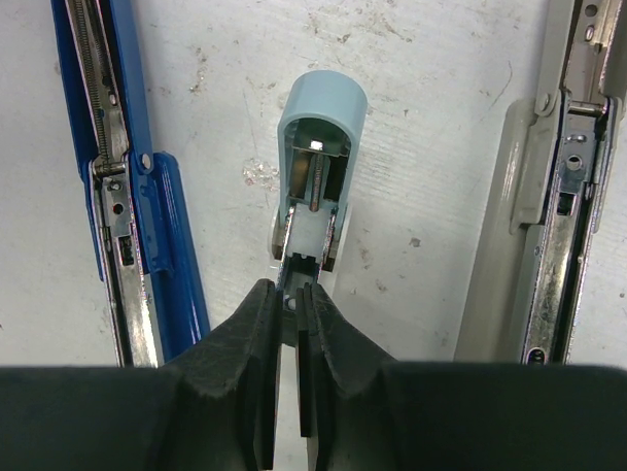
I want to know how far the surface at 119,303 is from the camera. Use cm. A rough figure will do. Around 16 cm.
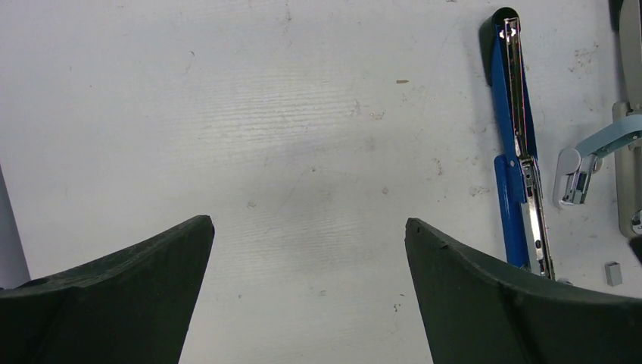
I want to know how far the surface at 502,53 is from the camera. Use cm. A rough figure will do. Around 30 cm.
